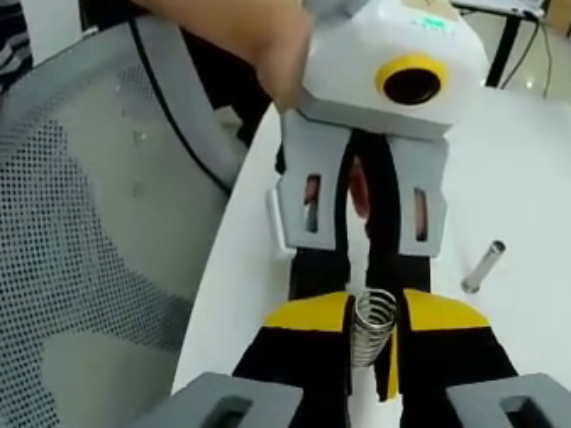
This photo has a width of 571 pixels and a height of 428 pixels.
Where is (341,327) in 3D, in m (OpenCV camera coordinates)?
(0.014, 0.032, 0.096)

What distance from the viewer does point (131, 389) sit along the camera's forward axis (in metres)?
0.229

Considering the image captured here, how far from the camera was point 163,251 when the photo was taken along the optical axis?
0.283 meters

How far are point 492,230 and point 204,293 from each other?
27.1 cm

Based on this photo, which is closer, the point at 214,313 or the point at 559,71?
the point at 214,313

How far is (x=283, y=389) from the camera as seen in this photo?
6.8cm

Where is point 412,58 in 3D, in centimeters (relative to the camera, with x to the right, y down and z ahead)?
(4.4, -5.5, 11.3)

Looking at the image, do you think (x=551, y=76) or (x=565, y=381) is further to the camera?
(x=551, y=76)

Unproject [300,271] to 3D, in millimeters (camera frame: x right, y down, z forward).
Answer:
(6, 24, 150)

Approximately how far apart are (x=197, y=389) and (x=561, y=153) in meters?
0.547

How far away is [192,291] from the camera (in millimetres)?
301

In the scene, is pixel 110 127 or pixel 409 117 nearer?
pixel 409 117

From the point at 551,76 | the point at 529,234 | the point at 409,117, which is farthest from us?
the point at 551,76

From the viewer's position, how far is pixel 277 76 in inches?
7.51

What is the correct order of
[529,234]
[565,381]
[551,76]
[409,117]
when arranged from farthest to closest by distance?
[551,76]
[529,234]
[565,381]
[409,117]

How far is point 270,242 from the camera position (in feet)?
1.013

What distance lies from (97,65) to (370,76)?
0.205 m

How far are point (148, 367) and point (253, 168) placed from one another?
0.224m

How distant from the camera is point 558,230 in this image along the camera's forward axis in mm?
308

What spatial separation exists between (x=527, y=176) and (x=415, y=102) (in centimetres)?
33.9

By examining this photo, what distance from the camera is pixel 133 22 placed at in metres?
0.229

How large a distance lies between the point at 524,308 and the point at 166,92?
0.354 metres

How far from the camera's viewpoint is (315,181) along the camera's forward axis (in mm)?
159
